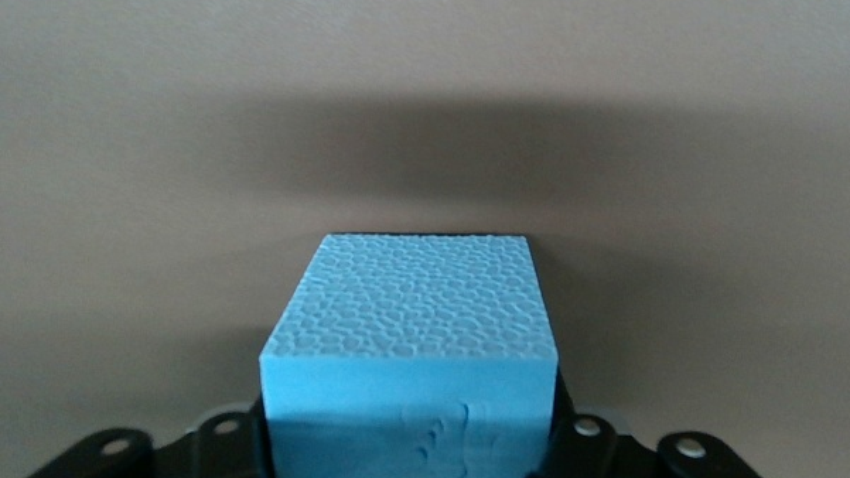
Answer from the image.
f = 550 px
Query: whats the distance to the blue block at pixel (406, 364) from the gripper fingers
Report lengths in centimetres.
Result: About 6.1 centimetres.
